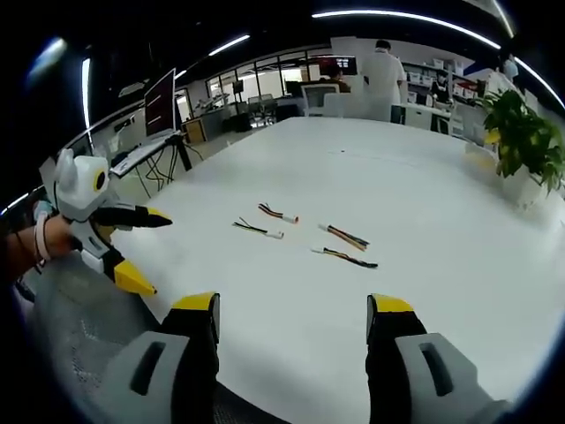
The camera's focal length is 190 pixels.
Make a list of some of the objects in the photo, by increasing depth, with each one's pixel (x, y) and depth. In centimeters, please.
- short multicolored wire bundle: [360, 244], 24.9 cm
- short multicolored wire bundle: [277, 235], 28.8 cm
- white desk: [294, 223], 30.4 cm
- short multicolored wire bundle: [265, 208], 34.7 cm
- black monitor: [160, 102], 49.0 cm
- office chair: [369, 107], 93.2 cm
- office chair: [312, 94], 182.7 cm
- black monitor: [348, 64], 228.5 cm
- black monitor: [237, 86], 403.7 cm
- black monitor: [293, 88], 427.2 cm
- office chair: [254, 102], 487.8 cm
- office chair: [268, 104], 488.9 cm

